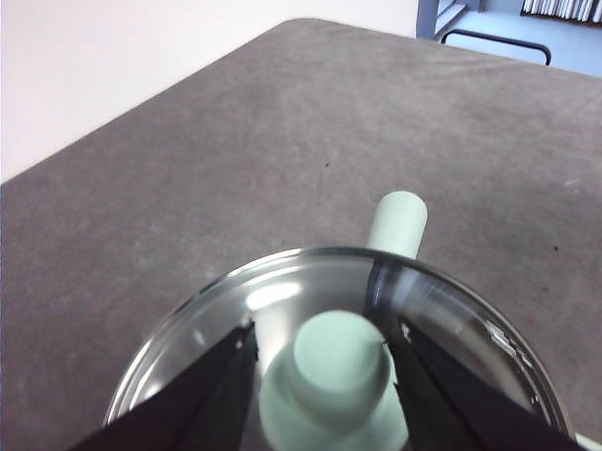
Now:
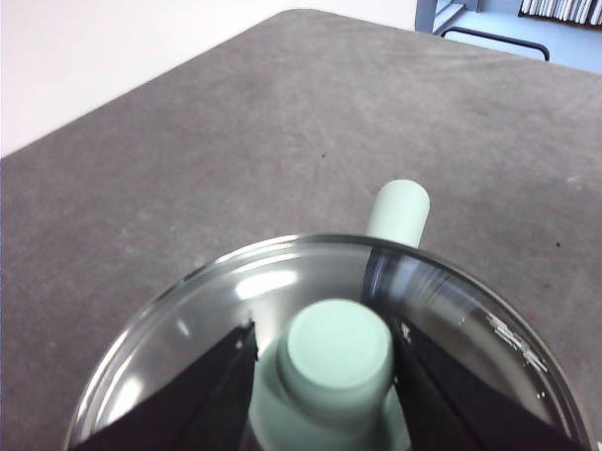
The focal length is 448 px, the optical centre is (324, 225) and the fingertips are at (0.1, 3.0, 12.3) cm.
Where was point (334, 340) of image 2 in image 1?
[335, 348]
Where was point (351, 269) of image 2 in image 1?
[354, 279]
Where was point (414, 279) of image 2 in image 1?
[414, 288]
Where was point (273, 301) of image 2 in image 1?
[281, 310]
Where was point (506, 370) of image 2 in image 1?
[502, 375]
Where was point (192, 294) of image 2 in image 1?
[207, 306]
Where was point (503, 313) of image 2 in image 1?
[497, 322]
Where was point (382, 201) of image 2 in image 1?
[382, 212]
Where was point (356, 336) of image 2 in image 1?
[355, 344]
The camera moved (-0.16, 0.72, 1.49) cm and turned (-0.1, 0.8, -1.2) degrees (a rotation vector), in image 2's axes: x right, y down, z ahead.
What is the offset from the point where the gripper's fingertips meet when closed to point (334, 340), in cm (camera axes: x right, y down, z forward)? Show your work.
Match in image 1: (335, 348)
Lens distortion: small
With the camera's turn undone = (335, 348) rotated by (0.1, -0.8, 1.2) degrees = (326, 347)
Parallax in x = 326 - 334 = -8 px, too small to triangulate
Depth by eye: about 11.5 cm
Right of the camera = (x - centre x) * depth / focal length = (334 - 324) * 11.5 / 448 = 0.3 cm
Down from the camera = (y - centre y) * depth / focal length = (340 - 225) * 11.5 / 448 = 3.0 cm
Offset = (right, down, depth) - fingertips = (0.3, 3.0, 11.5) - (0.1, 3.0, 12.3) = (0.2, 0.0, -0.8) cm
Between the fingers? yes
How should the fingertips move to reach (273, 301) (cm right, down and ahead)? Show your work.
Match in image 1: (281, 310)
Lens distortion: small
With the camera's turn undone = (281, 310) rotated by (0.1, -0.8, 1.2) degrees = (273, 308)
Parallax in y = 308 - 301 = 7 px, too small to triangulate
Depth by eye: about 19.0 cm
Right of the camera = (x - centre x) * depth / focal length = (273 - 324) * 19.0 / 448 = -2.2 cm
Down from the camera = (y - centre y) * depth / focal length = (301 - 225) * 19.0 / 448 = 3.2 cm
Offset = (right, down, depth) - fingertips = (-2.2, 3.2, 19.0) - (0.1, 3.0, 12.3) = (-2.3, 0.2, 6.7) cm
Between the fingers? no
